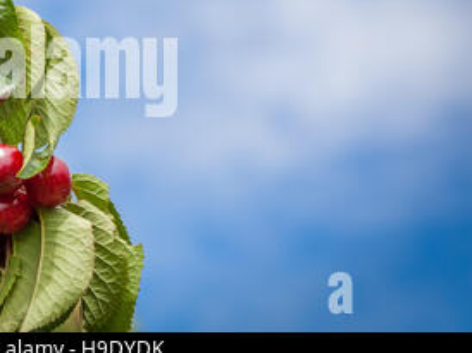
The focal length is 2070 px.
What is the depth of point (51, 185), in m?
0.93
